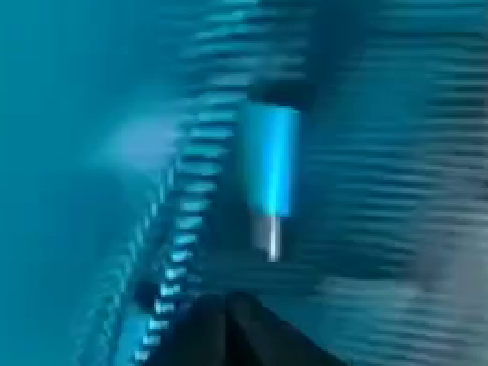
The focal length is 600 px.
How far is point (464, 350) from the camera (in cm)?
12.2
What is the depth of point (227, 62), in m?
0.129
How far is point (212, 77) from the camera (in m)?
0.131
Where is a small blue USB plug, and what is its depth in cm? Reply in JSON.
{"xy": [269, 183], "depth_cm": 12.7}
